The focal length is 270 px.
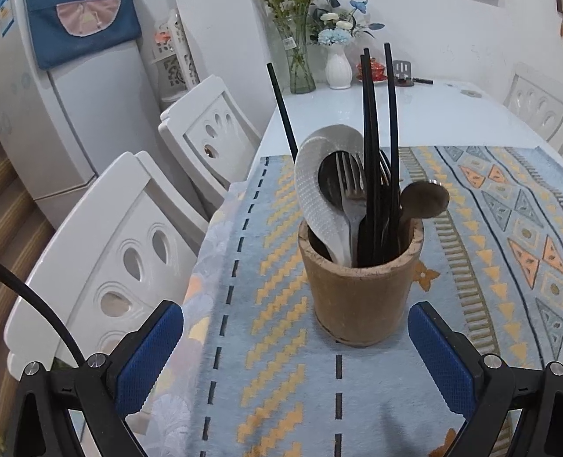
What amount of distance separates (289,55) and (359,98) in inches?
11.28

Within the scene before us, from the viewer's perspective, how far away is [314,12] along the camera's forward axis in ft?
2.280

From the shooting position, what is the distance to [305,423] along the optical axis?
0.632 feet

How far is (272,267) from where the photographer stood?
1.079ft

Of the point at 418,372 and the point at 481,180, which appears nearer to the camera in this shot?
the point at 418,372

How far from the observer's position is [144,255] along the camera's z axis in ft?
1.122

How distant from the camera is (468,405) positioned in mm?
50

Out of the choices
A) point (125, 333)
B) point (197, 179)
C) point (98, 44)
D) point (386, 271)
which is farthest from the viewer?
point (98, 44)

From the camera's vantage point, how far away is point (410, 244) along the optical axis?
16.7cm

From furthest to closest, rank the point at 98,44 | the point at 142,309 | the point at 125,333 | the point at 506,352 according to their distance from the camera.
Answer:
the point at 98,44, the point at 142,309, the point at 125,333, the point at 506,352

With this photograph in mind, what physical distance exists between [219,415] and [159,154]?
1.056m

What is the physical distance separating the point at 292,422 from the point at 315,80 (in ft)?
3.219

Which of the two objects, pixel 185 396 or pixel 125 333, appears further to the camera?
pixel 125 333

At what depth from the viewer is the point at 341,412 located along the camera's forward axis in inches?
7.63

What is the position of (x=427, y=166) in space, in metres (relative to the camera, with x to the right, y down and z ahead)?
(0.261, -0.112, 0.427)

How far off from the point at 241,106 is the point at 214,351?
0.799m

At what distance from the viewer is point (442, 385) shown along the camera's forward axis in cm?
6.8

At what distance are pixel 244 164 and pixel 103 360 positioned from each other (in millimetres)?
659

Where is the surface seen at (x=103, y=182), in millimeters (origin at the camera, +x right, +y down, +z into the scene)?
(-228, -58, 290)

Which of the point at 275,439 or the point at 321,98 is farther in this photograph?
the point at 321,98

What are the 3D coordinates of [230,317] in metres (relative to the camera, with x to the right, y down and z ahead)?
(-0.057, 0.099, 0.288)

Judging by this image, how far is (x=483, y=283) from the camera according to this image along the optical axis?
0.798ft

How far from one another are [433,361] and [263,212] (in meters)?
0.344
